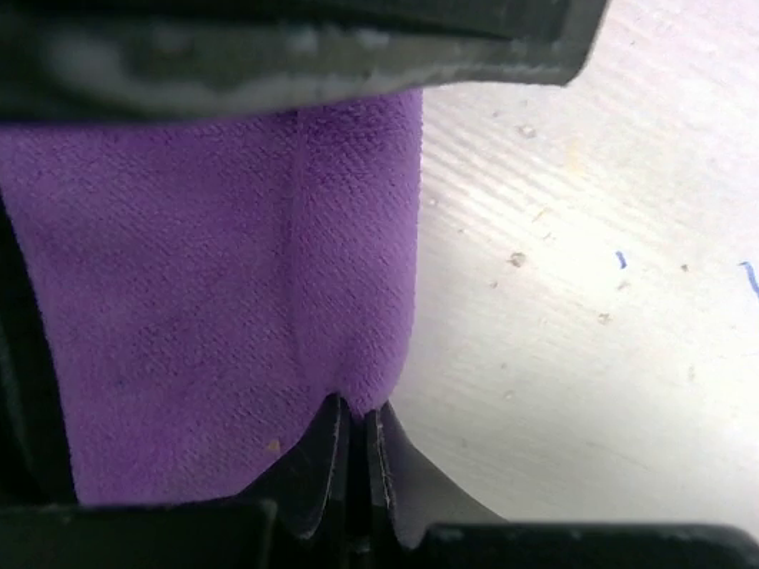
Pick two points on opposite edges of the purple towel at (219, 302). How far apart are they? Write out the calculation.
Physical span ≈ 9.7 cm
Opposite edges: (44, 317), (414, 287)
Span in pixels = √((414 - 44)² + (317 - 287)²) = 371 px
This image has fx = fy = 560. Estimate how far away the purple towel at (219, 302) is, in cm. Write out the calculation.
Distance from the camera = focal length × physical span / span in pixels = 560 × 9.7 / 371 = 14.6 cm
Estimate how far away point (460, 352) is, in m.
0.167
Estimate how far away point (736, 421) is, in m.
0.174
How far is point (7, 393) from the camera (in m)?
0.148
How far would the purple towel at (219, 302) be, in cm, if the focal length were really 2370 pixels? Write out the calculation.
Distance from the camera = focal length × physical span / span in pixels = 2370 × 9.7 / 371 = 62.0 cm
